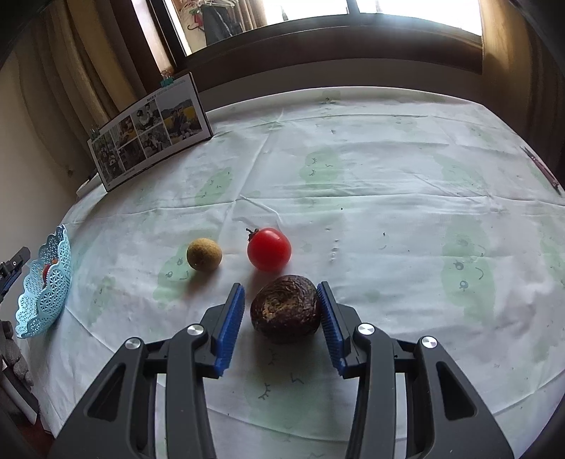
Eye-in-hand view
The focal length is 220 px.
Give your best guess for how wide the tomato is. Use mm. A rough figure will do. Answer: 30
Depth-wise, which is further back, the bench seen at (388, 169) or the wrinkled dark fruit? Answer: bench
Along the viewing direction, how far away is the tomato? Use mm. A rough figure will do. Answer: 137
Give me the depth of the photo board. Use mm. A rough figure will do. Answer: 341
